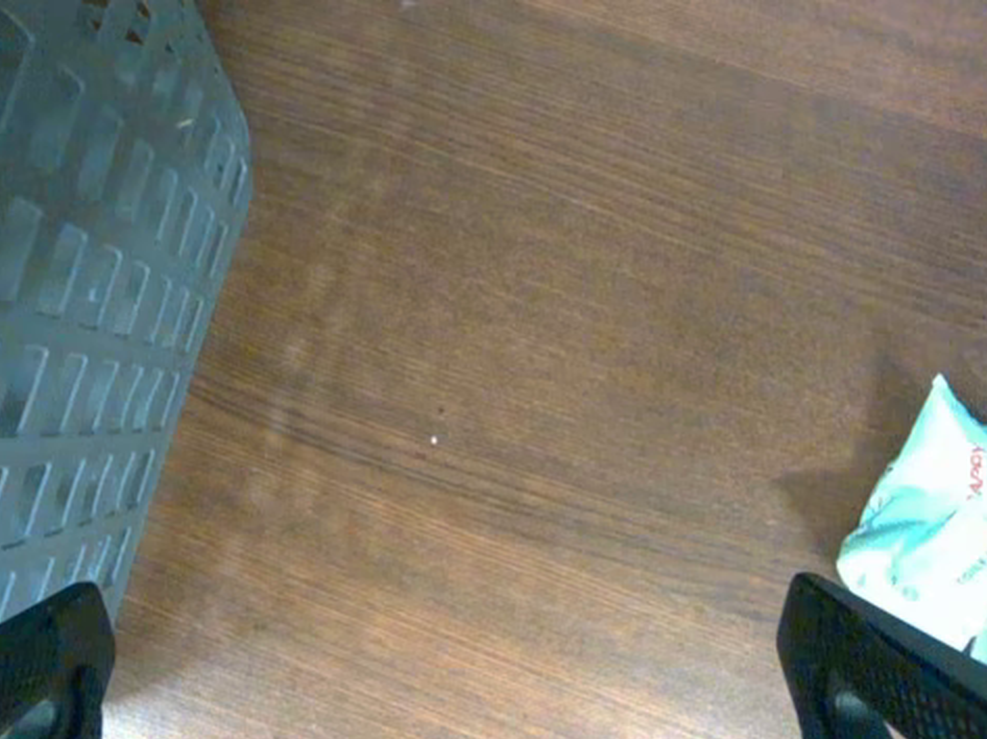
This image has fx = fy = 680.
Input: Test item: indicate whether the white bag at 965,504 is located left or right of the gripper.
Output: Right.
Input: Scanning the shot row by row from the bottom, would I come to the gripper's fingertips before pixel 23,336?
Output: Yes.
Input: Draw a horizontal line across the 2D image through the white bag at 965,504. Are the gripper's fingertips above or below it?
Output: The gripper's fingertips appear below the white bag at 965,504 in the 2D image.
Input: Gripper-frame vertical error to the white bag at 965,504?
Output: Move 11.1 cm down.
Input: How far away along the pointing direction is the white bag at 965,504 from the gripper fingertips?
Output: Estimated 17.5 cm.
